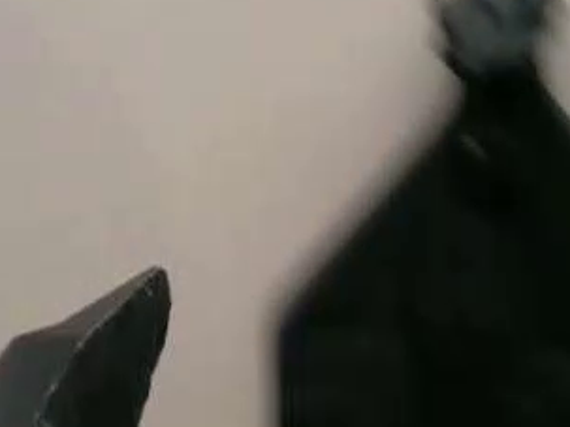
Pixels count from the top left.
point (506,10) depth: 14.2 inches
depth to point (104,46): 22.7 inches
distance camera to point (488,93): 14.6 inches
point (234,298) camera depth: 19.9 inches
point (23,315) range from camera: 24.6 inches
d(point (488,93), point (506,10)): 1.5 inches
